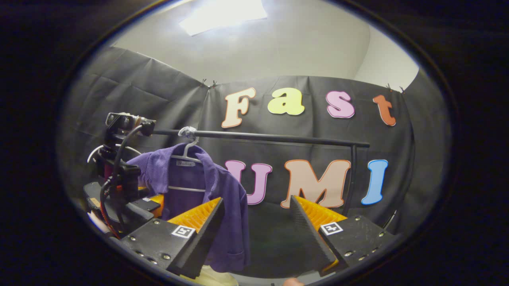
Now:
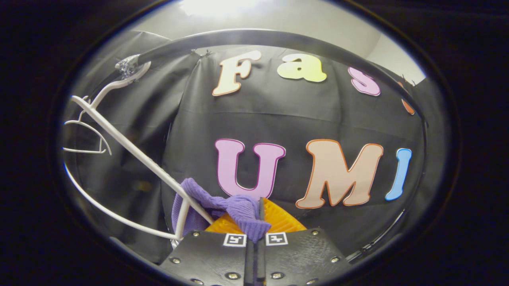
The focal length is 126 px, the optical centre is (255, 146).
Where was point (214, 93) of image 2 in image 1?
[222, 125]
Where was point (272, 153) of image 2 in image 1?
[263, 170]
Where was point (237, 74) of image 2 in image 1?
[239, 110]
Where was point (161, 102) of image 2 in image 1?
hidden
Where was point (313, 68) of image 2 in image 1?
[294, 102]
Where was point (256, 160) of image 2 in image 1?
[253, 174]
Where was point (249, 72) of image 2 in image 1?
[247, 108]
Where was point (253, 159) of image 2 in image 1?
[251, 174]
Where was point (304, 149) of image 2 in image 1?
[283, 167]
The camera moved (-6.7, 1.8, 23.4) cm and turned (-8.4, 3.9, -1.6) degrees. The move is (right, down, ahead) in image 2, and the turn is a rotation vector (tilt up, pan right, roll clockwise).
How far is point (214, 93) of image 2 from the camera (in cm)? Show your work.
Same point in image 1: (222, 125)
Lens distortion: too large to triangulate
Depth by eye ≈ 58.5 cm
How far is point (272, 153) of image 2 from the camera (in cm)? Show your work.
Same point in image 1: (263, 170)
Lens distortion: small
With the camera's turn undone = (263, 170) rotated by (8.4, -3.9, 1.6) degrees = (254, 151)
Shift in x = 254 − 272 = -18 px
Pixels from centre = 254 − 255 = -1 px
Depth = (focal length × move right − pixels from centre × move ahead) / shift = (126 × (-6.7) − (-1) × 23.4) / (-18) = (-844.2 − (-23.4)) / (-18) = -820.8 / (-18) = 45.6 cm
